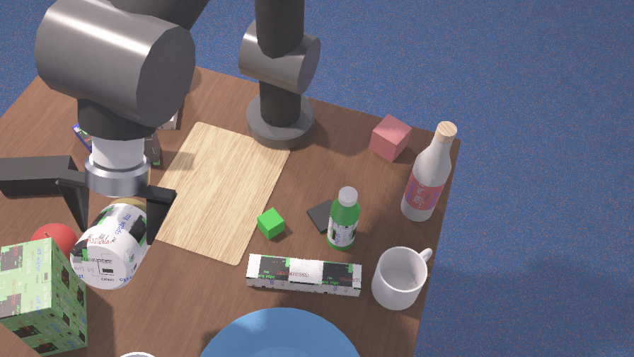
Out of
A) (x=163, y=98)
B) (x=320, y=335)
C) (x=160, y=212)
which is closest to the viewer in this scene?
(x=163, y=98)

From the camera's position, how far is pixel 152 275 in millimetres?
923

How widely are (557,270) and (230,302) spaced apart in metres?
1.428

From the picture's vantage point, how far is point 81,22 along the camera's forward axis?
50.6 centimetres

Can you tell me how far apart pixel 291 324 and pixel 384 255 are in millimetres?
185

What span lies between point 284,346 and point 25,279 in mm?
384

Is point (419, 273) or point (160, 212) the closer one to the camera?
point (160, 212)

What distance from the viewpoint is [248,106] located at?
1.098m

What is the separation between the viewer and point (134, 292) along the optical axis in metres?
0.904

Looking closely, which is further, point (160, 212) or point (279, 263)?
point (279, 263)

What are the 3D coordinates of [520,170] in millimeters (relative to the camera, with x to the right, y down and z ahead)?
(803, -32, 2170)

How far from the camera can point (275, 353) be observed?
856 millimetres

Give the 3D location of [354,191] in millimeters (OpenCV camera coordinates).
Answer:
(58, 21, 865)

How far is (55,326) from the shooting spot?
767 mm

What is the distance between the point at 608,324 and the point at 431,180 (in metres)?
1.304

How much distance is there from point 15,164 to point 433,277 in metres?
1.358

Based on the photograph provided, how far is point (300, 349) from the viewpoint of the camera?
861 mm

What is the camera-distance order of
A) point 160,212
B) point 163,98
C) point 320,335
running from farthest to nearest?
point 320,335 > point 160,212 > point 163,98

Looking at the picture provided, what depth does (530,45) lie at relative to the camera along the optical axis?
101.95 inches

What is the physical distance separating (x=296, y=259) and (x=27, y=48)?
2.061 m

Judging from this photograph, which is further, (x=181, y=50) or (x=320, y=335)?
(x=320, y=335)

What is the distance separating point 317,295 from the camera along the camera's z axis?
3.012 ft

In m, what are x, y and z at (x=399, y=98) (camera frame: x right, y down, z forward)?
(0.353, -0.341, 2.353)
